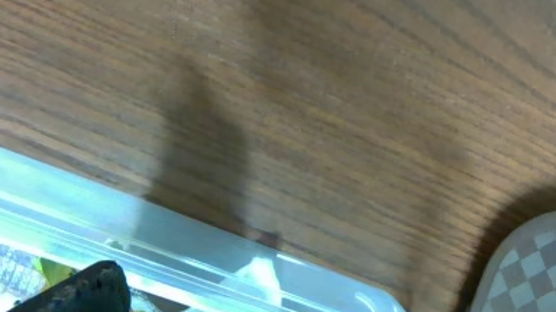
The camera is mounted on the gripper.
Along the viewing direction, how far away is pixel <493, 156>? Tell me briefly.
Estimated at 24.3cm.

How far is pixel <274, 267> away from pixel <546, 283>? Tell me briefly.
Approximately 15.2cm.

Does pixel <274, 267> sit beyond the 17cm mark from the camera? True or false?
true

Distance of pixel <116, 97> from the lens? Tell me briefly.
Estimated at 23.5cm.

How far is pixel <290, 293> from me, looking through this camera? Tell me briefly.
Roughly 23.3cm.

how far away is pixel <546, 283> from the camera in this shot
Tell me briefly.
About 24.8cm from the camera.

